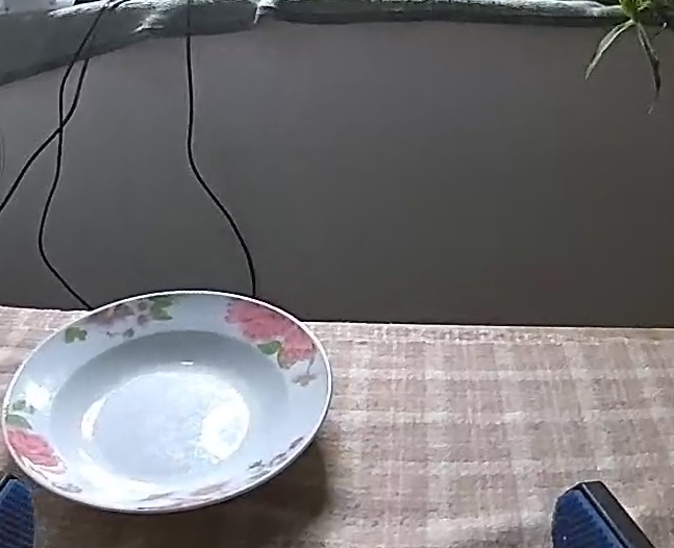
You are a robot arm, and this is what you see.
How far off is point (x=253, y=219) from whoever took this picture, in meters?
0.695 m

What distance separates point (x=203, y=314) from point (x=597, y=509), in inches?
12.9 in

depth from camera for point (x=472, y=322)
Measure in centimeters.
74.7 cm

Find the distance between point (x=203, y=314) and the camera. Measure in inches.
15.6 in

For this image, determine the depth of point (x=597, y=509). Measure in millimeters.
94 mm

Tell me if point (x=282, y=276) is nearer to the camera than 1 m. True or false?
true

